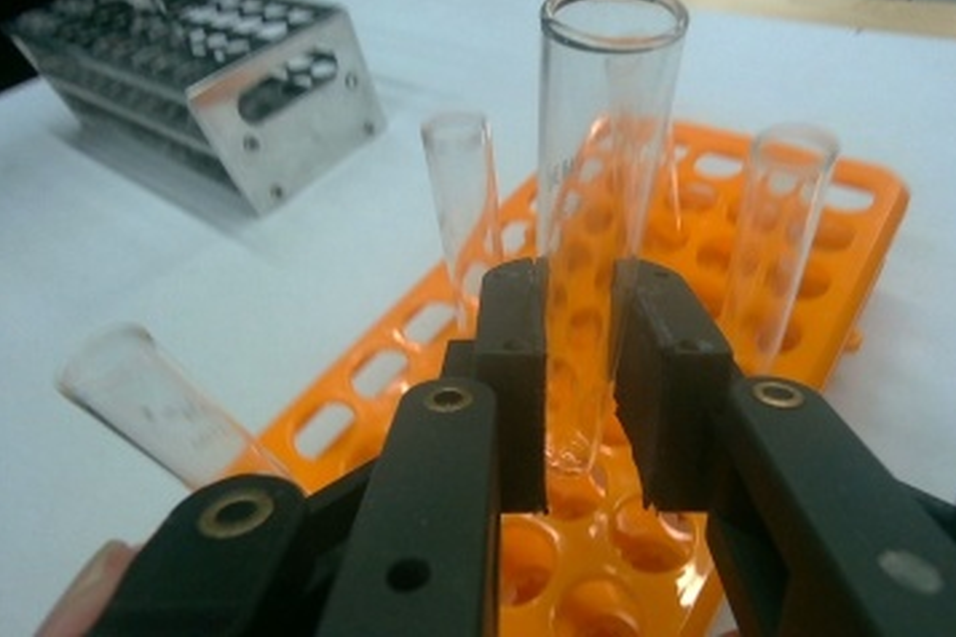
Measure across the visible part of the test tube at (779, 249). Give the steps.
Actual size ~ 1.5 cm
Edges: (734, 237), (806, 256)
Size in pixels = sqrt((806 - 734)**2 + (256 - 237)**2) = 74 px
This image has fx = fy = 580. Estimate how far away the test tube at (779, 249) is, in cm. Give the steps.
Distance = focal length * actual size / size in pixels = 580 * 1.5 / 74 = 11.8 cm
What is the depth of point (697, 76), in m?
0.35
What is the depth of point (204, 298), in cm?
28.3
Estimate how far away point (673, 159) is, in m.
0.22
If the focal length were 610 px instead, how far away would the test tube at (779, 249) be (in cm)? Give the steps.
Distance = focal length * actual size / size in pixels = 610 * 1.5 / 74 = 12.4 cm
